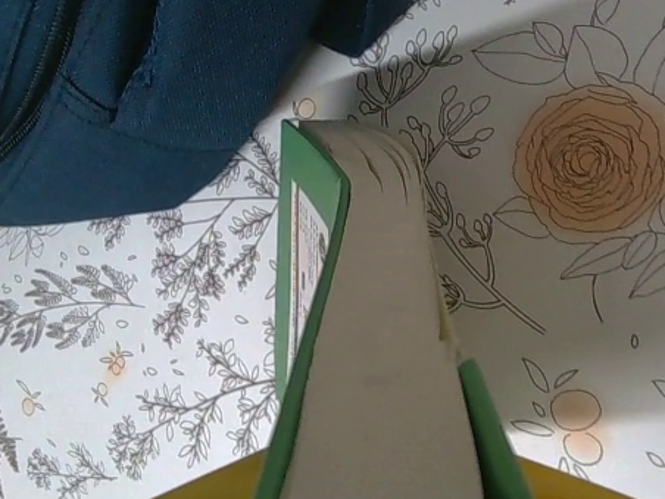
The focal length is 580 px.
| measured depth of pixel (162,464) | 226 millimetres |
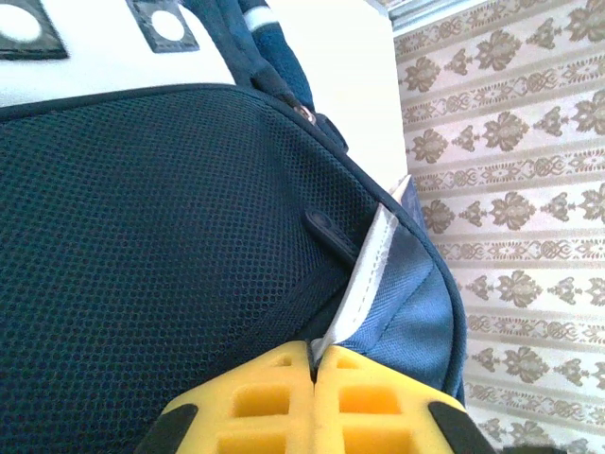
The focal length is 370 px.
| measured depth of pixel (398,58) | 751 millimetres |
